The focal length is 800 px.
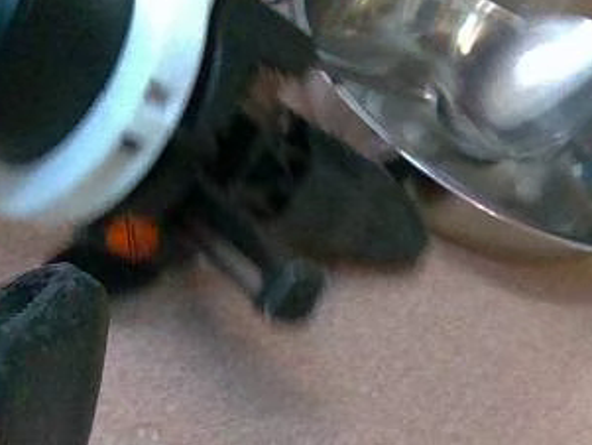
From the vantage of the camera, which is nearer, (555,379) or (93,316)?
(93,316)

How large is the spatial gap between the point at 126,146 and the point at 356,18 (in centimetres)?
21.3

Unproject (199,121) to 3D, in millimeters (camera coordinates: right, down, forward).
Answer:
(-17, -17, 137)

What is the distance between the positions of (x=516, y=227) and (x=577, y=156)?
0.096 metres

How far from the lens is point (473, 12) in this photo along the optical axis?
13.52 inches

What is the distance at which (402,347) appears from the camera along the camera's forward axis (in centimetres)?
21.7

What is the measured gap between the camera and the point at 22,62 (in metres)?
0.117

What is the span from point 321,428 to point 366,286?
57mm

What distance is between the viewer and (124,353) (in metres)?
0.176

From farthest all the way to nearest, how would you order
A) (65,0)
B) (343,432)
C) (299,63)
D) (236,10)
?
1. (343,432)
2. (299,63)
3. (236,10)
4. (65,0)

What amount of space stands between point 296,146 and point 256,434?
0.212 feet

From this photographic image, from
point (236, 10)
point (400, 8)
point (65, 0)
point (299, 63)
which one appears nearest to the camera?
point (65, 0)

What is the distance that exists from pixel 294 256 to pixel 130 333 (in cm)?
4.4

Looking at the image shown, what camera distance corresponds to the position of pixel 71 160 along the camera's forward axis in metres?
0.129

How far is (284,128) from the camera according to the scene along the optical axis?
0.534 feet

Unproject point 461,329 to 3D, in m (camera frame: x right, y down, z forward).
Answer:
(0.049, 0.032, 0.234)

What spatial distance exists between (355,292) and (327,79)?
7.0cm

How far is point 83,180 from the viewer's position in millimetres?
129

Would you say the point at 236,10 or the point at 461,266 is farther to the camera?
the point at 461,266

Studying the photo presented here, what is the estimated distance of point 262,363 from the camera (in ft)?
0.628

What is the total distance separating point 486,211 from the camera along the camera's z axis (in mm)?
236

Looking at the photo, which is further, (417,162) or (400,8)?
(400,8)

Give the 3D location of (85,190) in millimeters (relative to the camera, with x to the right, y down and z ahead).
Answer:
(-35, -5, 131)
